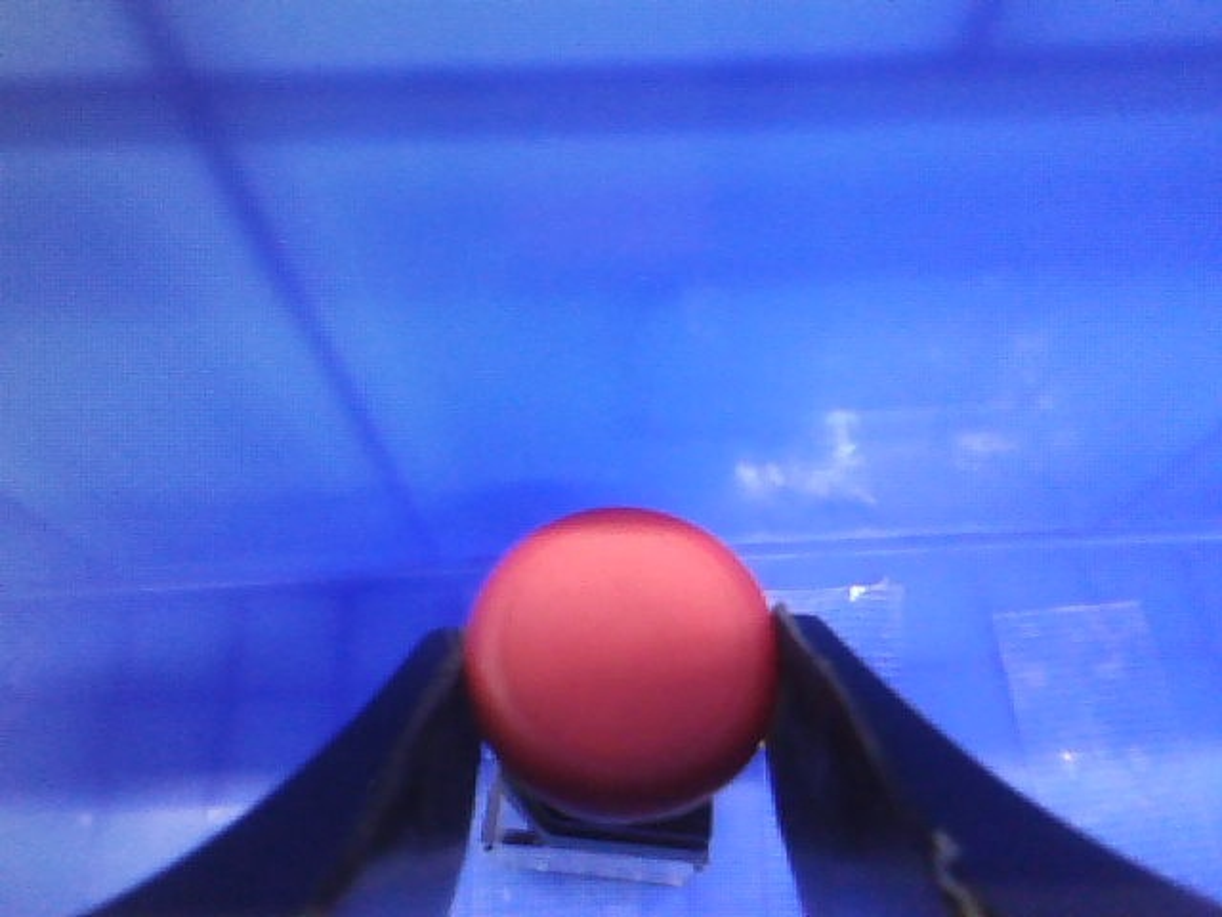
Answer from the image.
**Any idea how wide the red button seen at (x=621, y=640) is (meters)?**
About 0.034 m.

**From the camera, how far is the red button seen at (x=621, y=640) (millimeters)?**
About 102 mm.

